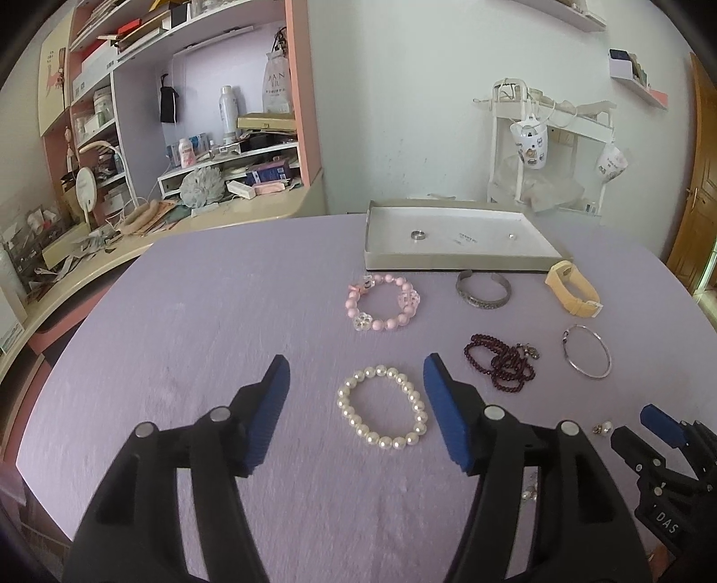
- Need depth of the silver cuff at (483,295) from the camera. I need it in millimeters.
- Around 291 mm.
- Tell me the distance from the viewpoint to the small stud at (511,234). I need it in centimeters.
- I'd estimate 39.4 cm.
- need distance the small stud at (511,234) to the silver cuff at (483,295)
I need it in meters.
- That's roughly 0.179 m.
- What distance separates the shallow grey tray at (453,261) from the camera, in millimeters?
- 319 mm, roughly.
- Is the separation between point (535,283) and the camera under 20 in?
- yes
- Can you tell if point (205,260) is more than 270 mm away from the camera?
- yes
